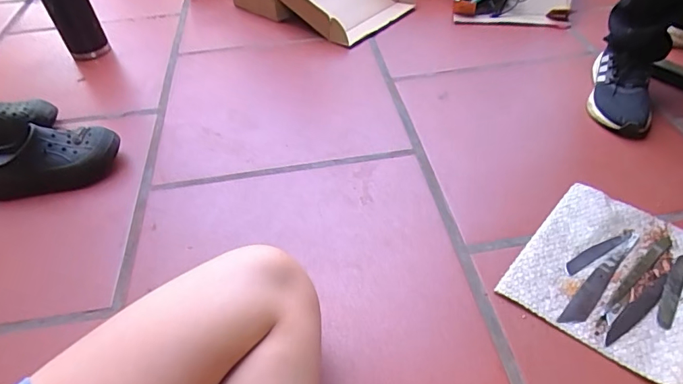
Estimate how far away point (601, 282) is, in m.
0.62
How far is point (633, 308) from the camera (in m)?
0.59
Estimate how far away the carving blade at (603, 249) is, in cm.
66.1
